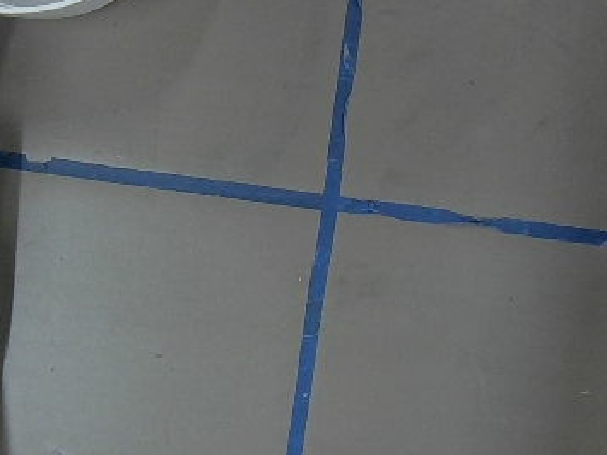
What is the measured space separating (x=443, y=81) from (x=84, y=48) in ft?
0.726

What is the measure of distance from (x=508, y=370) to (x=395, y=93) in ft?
0.620

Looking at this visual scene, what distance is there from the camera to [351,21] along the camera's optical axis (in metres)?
0.494

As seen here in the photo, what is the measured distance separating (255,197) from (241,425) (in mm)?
145

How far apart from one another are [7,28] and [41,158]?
81 mm

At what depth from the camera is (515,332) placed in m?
0.509

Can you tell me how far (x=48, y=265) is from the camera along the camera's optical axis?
0.488 m

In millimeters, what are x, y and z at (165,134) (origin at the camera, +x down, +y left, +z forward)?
(-58, 86, 489)

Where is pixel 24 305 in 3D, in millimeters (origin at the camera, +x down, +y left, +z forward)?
(49, 174, 488)

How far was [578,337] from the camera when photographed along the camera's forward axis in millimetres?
512

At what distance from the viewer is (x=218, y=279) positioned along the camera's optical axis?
0.495 metres

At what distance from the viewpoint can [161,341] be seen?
1.623ft

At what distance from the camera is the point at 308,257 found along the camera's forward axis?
1.635 ft

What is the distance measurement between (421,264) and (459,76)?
0.389 ft

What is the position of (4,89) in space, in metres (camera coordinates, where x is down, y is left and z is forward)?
(-0.085, 0.184, 0.482)

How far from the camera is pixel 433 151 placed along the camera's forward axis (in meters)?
0.501

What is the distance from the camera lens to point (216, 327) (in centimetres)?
49.7

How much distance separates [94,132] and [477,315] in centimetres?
26.5
